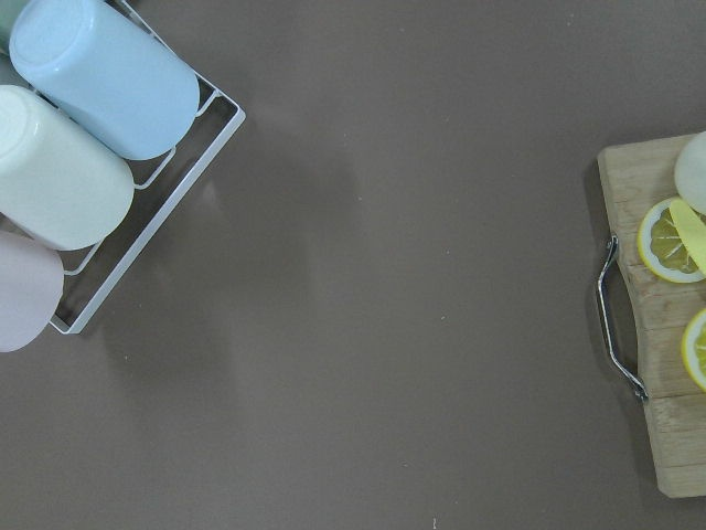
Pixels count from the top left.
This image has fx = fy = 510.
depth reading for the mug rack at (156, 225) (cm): 41.0
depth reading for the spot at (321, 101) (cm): 40.3
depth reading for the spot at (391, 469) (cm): 37.0
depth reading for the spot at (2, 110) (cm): 26.5
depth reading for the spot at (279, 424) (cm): 38.3
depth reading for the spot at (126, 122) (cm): 29.7
